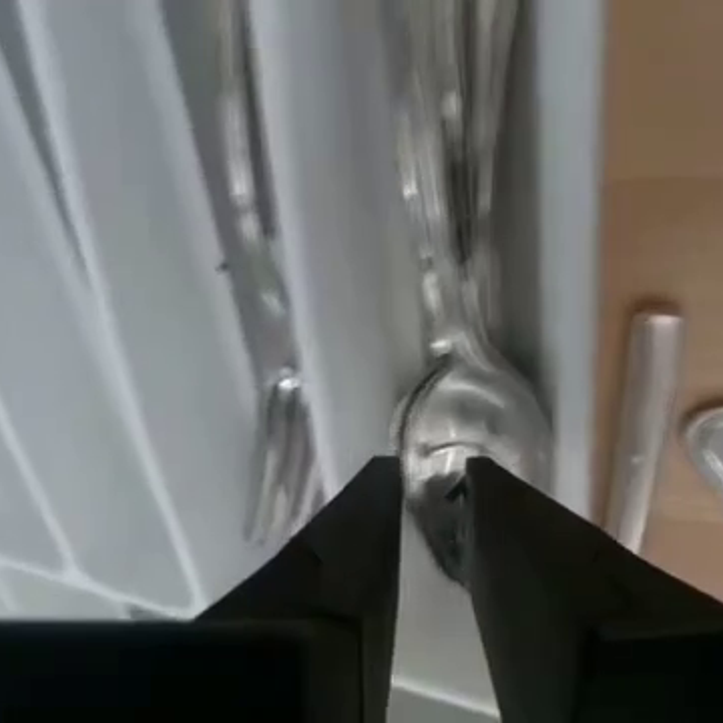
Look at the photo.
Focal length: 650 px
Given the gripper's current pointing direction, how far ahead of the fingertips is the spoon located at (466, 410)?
5.3 centimeters
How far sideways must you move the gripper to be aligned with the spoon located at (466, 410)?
1.1 centimeters to the right
